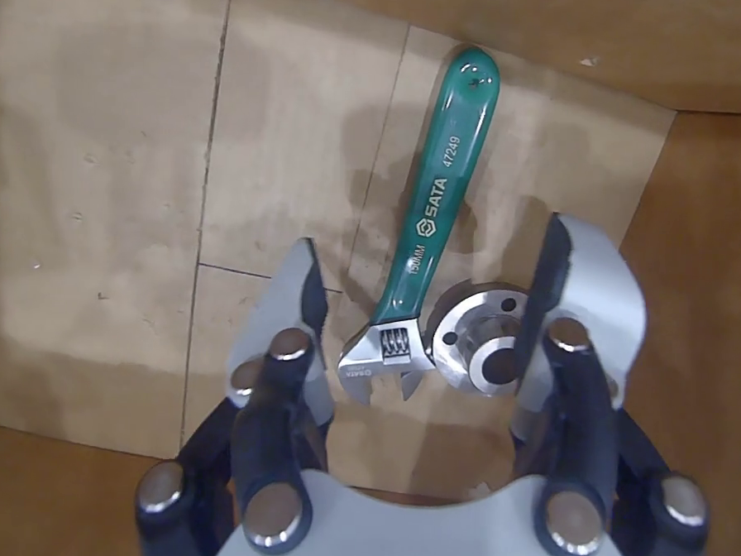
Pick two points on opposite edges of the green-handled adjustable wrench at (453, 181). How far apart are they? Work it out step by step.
True size ~ 13.4 cm
Opposite edges: (383, 373), (496, 67)
Apparent size = sqrt((496 - 383)**2 + (373 - 67)**2) = 326 px
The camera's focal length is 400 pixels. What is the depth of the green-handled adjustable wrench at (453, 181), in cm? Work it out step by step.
Depth = focal length * true size / apparent size = 400 * 13.4 / 326 = 16.4 cm
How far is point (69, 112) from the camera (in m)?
0.141
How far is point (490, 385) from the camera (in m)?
0.170
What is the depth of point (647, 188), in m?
0.163
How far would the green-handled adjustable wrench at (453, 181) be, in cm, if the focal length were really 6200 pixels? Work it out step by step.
Depth = focal length * true size / apparent size = 6200 * 13.4 / 326 = 254.8 cm
